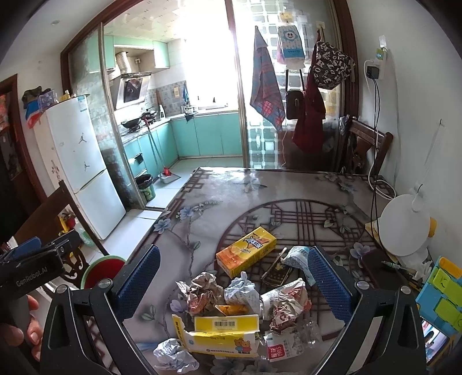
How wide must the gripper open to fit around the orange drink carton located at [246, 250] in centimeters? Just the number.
6.5

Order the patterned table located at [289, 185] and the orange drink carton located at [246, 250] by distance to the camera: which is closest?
orange drink carton

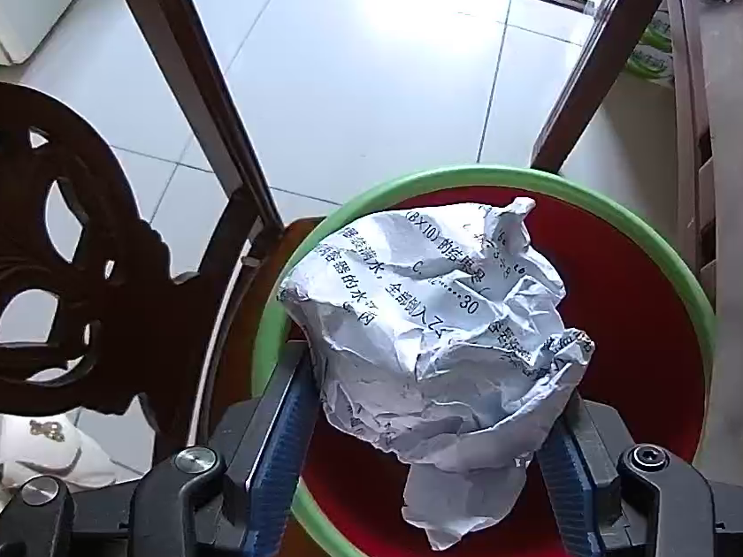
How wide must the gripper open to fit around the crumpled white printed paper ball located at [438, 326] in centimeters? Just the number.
4.9

